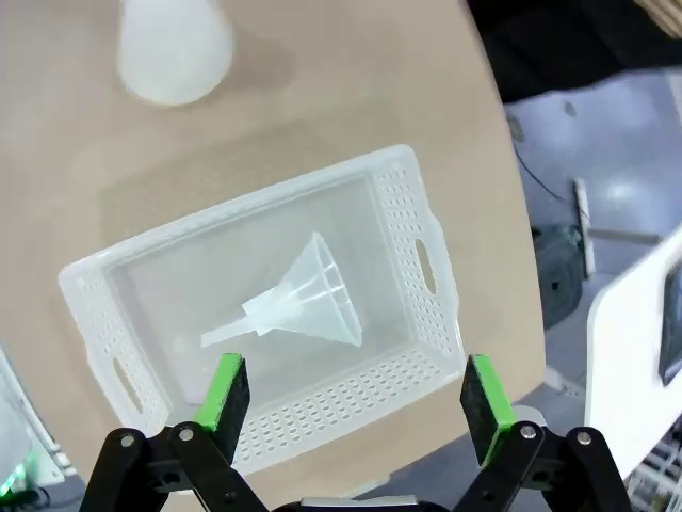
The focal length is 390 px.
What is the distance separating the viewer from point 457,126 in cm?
39.0

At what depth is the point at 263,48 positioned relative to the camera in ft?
1.043

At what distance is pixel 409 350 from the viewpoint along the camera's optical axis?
0.394m

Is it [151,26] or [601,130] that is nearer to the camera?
[151,26]

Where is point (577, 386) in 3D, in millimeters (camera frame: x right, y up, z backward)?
(505, -270, -697)

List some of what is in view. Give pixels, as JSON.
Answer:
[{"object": "clear funnel", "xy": [308, 293]}]

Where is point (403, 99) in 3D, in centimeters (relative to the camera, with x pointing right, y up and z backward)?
(6.1, 16.4, -36.7)

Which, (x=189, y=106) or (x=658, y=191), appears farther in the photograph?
(x=658, y=191)

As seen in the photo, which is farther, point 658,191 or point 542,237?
point 658,191

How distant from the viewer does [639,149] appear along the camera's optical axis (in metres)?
1.802

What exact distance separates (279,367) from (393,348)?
12.0 cm

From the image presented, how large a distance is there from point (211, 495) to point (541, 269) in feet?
3.815

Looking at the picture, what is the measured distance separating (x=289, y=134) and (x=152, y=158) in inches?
4.92

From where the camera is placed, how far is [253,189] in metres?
0.333

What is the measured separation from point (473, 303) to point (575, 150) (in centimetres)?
165.1

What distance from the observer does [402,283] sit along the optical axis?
0.389 metres

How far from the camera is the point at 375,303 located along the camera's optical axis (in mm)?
383

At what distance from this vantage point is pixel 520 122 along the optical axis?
147.8 cm
